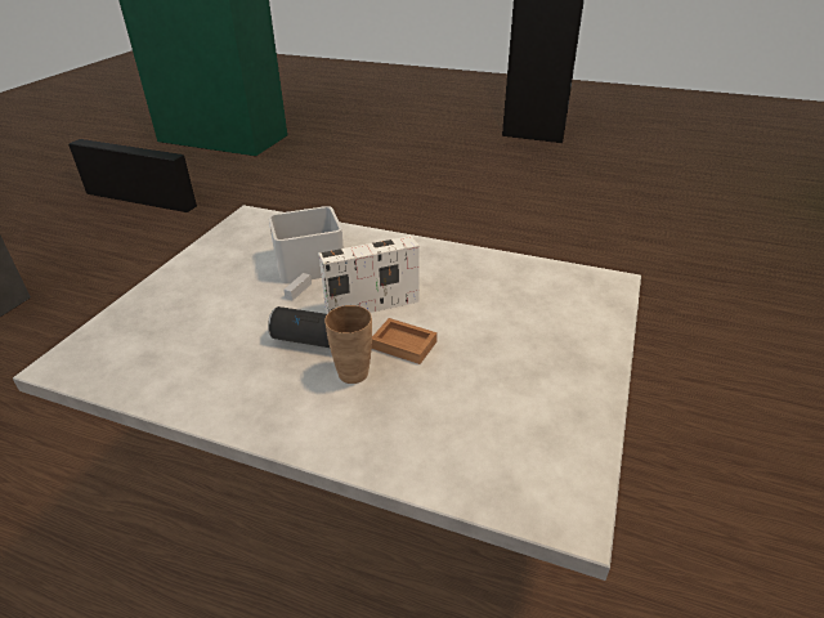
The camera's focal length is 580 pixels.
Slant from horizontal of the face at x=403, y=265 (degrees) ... 90
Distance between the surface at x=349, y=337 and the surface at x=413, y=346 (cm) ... 15.1
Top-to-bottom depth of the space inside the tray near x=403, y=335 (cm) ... 1.2
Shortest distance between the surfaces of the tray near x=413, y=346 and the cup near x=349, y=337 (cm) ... 3.7
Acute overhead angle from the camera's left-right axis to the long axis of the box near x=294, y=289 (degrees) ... 64
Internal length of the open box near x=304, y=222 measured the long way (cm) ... 11.4
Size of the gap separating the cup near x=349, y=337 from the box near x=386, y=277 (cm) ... 10.6
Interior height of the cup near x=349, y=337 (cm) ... 9.8
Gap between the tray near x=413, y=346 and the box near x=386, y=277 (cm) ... 5.0
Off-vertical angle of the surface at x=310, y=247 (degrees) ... 0
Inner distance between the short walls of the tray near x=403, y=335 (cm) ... 7.2
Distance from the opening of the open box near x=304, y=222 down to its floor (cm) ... 8.7
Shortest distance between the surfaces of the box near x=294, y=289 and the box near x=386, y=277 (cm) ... 6.8
